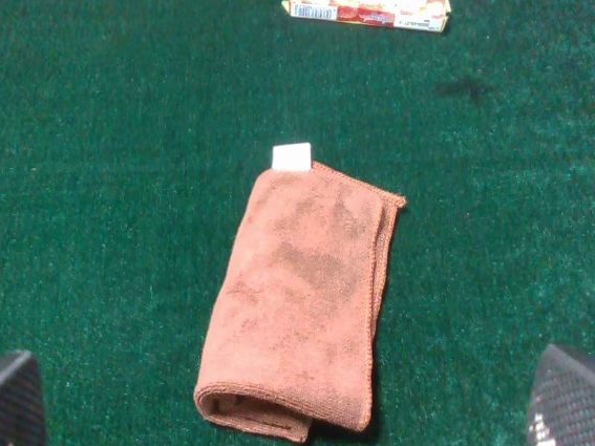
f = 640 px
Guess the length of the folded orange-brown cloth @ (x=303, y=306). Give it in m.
0.175 meters end to end.
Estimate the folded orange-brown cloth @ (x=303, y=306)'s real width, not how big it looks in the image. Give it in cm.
The folded orange-brown cloth @ (x=303, y=306): about 9.7 centimeters.
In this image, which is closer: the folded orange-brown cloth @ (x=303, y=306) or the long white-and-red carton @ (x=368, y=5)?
That would be the folded orange-brown cloth.
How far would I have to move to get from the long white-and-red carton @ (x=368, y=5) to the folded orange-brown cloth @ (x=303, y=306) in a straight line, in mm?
I get 281 millimeters.
